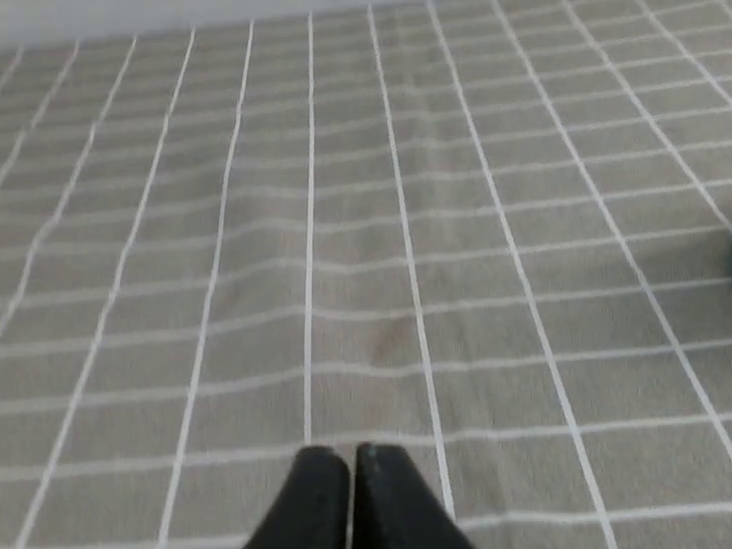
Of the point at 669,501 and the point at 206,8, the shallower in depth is the point at 669,501.
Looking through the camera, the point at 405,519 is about 0.094 meters away.
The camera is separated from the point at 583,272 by 0.398 meters.
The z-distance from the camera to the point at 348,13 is 0.726 meters.
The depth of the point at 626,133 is 0.503 meters.
